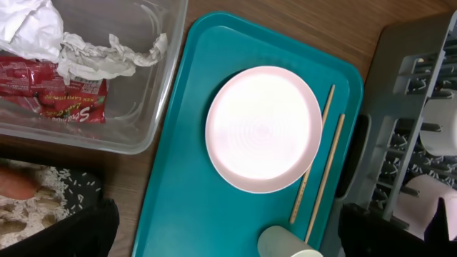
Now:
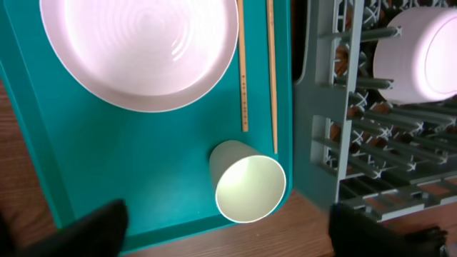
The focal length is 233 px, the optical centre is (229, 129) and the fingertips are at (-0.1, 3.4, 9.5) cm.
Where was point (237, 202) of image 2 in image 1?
out of view
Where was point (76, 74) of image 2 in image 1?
[210, 152]
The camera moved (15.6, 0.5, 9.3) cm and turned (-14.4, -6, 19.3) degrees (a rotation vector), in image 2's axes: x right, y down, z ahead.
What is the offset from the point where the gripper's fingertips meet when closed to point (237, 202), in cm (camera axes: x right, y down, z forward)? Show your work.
In image 1: out of view, so can't triangulate
Depth by eye: about 26.5 cm
Right of the camera = (x - centre x) * depth / focal length = (237 - 229) * 26.5 / 233 = 0.9 cm
Down from the camera = (y - centre y) * depth / focal length = (202 - 129) * 26.5 / 233 = 8.3 cm
Offset = (right, down, depth) - fingertips = (0.9, 8.3, 26.5) - (-0.1, 3.4, 9.5) = (1.0, 4.9, 17.0) cm
Between the fingers? no
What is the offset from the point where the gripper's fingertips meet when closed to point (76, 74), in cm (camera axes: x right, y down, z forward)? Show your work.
In image 1: (210, 152)
Lens distortion: small
With the camera's turn undone = (210, 152) rotated by (14.4, 6, -19.3) degrees = (233, 95)
Shift in x = 233 - 76 = 157 px
Pixels from centre = 233 - 229 = 4 px
Depth = (focal length * move right - pixels from centre * move ahead) / shift = (233 * 15.6 - 4 * 9.3) / 157 = (3634.8 - 37.2) / 157 = 3597.6 / 157 = 22.9 cm
Right of the camera: about -15.2 cm
Down from the camera: about -5.4 cm
Offset = (right, down, depth) - fingertips = (-15.2, -5.4, 22.9) - (-0.1, 3.4, 9.5) = (-15.1, -8.8, 13.4) cm
Between the fingers? no
